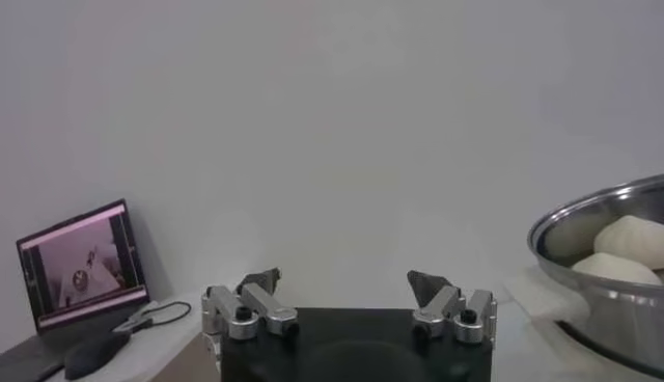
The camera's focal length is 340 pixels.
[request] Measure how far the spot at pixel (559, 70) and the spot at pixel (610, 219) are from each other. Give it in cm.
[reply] ~29.3cm
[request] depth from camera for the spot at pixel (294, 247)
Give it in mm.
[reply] That's 734mm.
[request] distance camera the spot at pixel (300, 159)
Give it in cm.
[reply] Approximately 70.6cm.
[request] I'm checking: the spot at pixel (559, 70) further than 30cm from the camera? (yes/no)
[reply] Yes.
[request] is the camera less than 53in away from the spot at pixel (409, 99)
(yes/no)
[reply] Yes.
